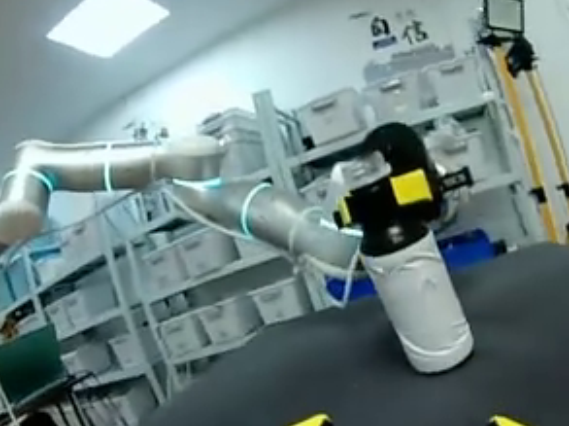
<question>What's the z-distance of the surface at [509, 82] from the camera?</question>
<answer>About 1.694m from the camera.</answer>
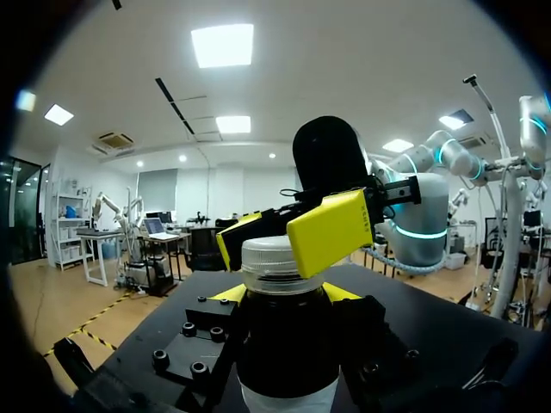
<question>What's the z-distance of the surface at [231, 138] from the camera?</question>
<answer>About 2.990m from the camera.</answer>
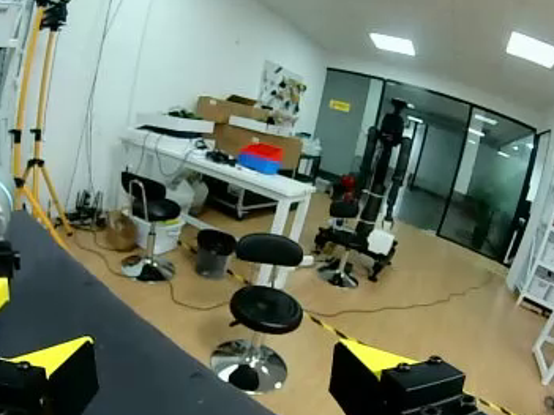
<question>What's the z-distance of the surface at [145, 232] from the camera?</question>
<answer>About 2.209m from the camera.</answer>
